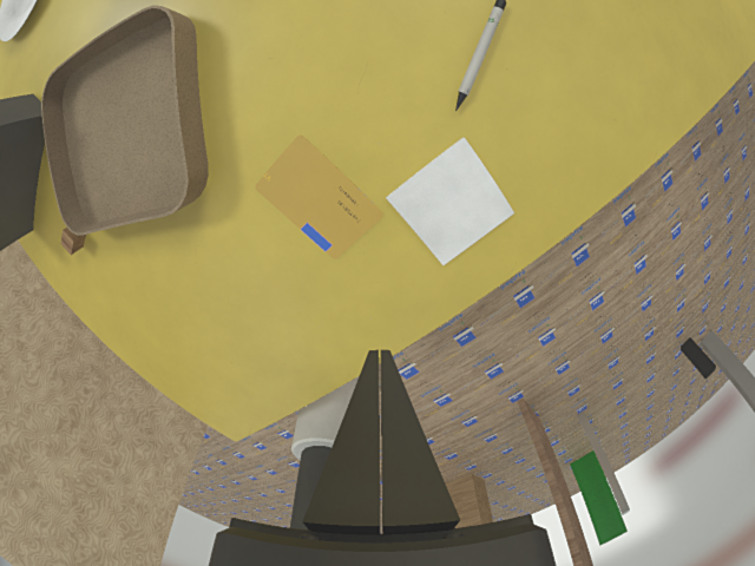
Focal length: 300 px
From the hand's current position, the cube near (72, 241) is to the left.
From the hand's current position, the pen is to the right.
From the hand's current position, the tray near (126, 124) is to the left.
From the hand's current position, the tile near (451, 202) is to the right.
